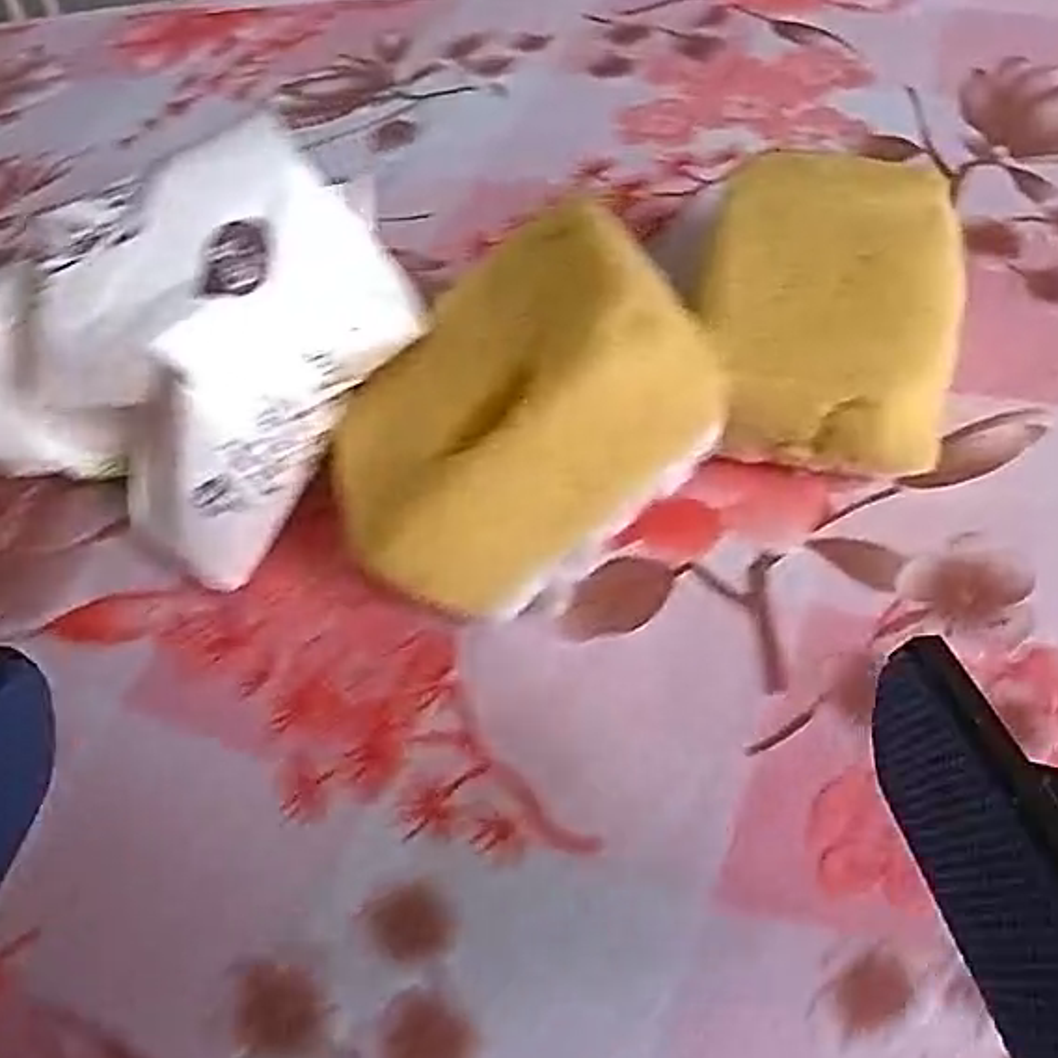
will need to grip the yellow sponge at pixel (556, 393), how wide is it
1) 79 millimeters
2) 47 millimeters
2) 47 millimeters
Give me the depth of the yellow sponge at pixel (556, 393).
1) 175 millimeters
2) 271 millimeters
1) 175 millimeters
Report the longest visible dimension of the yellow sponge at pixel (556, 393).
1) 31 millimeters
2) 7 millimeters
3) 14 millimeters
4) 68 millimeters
4) 68 millimeters
